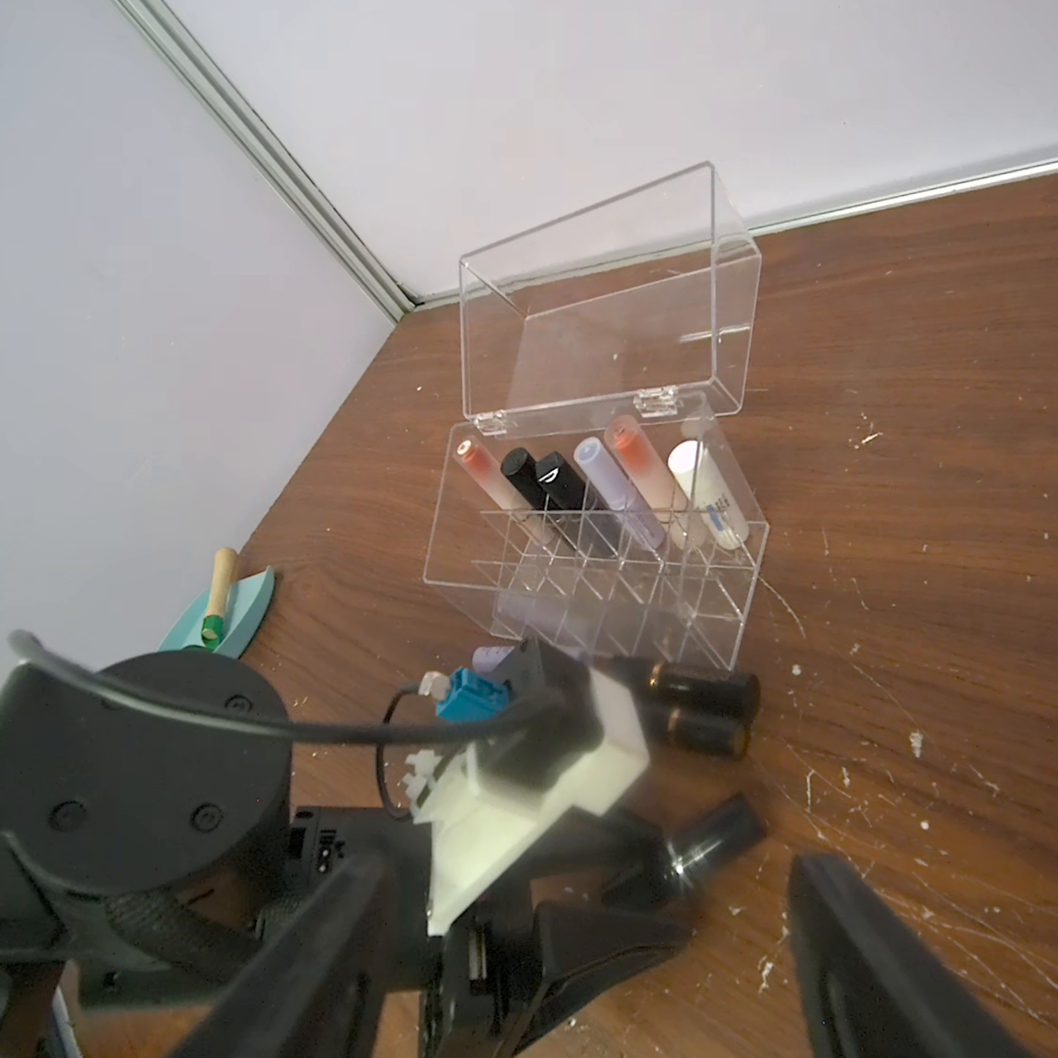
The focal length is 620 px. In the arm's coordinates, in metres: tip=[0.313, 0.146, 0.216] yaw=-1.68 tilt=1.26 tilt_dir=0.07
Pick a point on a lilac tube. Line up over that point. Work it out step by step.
Lilac tube: at (617, 492)
Going straight down, the gripper lands at: (843, 1040)
Gap right in the picture ≈ -0.043 m
Gap up in the picture ≈ 0.227 m
Picture right, in the arm's axes = (cos(yaw), sin(yaw)) = (cos(-1.68), sin(-1.68)) = (-0.109, -0.994)
Picture up, in the arm's axes = (-sin(yaw), cos(yaw)) = (0.994, -0.109)
Move = gap right · picture right + gap up · picture up = -0.043 · (-0.109, -0.994) + 0.227 · (0.994, -0.109) = (0.230, 0.018) m
Target = tip + move = (0.313, 0.146) + (0.230, 0.018) = (0.543, 0.164) m
Distance to move = √(0.230² + 0.018²) = 0.231 m
Already lined up (within 0.02 m)? 0.231 ≥ 0.02, so no
